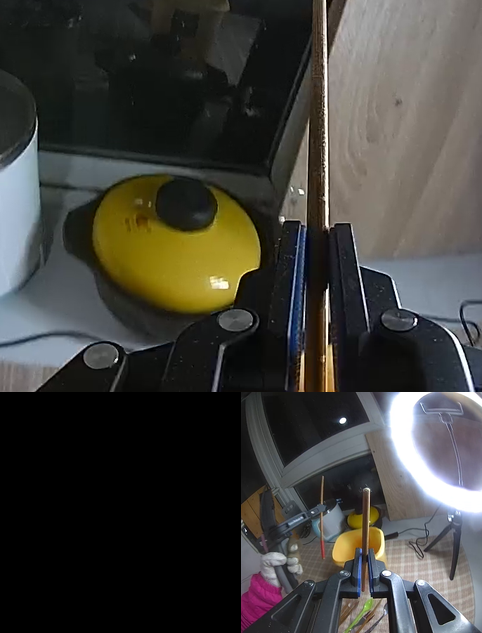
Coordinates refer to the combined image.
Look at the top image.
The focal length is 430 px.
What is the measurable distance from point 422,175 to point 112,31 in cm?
37.7

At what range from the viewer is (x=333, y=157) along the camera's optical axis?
0.42 metres

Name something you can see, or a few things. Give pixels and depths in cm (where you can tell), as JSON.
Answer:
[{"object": "yellow-lidded pot", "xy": [172, 244], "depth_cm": 33.0}, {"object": "red-tipped chopstick", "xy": [316, 132]}]

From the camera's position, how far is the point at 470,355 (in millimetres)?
70

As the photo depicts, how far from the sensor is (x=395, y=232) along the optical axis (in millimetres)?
509

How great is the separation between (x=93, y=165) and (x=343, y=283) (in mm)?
456

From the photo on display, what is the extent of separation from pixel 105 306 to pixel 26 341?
0.278ft

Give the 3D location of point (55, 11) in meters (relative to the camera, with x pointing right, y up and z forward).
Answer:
(-0.197, 0.177, 0.386)

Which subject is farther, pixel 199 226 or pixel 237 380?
pixel 199 226

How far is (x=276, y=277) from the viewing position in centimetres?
9.5

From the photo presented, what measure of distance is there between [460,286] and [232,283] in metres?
0.35

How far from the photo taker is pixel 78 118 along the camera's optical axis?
18.69 inches

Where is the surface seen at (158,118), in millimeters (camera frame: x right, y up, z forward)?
(-97, 88, 495)

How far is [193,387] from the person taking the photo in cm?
6.7

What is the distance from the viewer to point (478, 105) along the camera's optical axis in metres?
0.43

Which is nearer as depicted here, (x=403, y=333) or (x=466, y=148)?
(x=403, y=333)

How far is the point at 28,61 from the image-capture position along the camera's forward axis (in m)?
0.42
